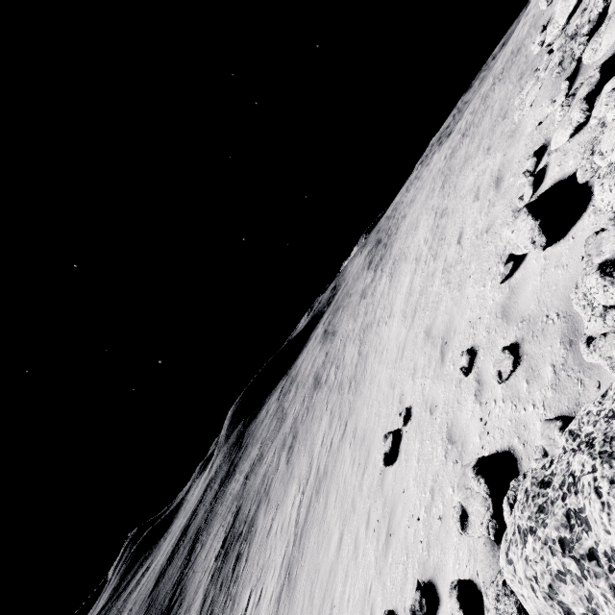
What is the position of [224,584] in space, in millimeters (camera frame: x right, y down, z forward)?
(-8392, 27991, 31047)

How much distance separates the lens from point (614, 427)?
207 centimetres

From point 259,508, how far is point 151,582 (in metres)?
55.7

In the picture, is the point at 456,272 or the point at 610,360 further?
the point at 456,272

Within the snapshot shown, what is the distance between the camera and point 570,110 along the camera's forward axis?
4531mm

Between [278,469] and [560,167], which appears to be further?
[278,469]

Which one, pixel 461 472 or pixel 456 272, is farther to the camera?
pixel 456 272

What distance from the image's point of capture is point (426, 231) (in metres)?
17.0

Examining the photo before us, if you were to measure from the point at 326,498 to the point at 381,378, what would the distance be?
728 cm

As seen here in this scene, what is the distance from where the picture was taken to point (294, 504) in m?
22.4

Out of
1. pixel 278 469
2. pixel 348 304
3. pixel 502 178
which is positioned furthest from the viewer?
pixel 348 304

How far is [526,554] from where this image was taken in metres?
2.33

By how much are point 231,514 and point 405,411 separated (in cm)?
4607

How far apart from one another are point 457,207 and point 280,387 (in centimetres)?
6861

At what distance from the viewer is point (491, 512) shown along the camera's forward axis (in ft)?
11.0

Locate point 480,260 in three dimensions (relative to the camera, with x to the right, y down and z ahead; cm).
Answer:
(382, -103, 677)

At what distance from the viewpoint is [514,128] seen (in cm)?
792

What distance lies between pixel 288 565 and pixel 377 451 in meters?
13.5

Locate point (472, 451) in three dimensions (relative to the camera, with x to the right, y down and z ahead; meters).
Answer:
(2.39, 2.08, 4.46)

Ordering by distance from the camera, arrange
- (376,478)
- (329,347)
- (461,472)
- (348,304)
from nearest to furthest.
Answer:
1. (461,472)
2. (376,478)
3. (329,347)
4. (348,304)

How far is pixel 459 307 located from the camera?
7086mm

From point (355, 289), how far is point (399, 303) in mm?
30805

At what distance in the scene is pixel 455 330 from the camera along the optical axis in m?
6.86
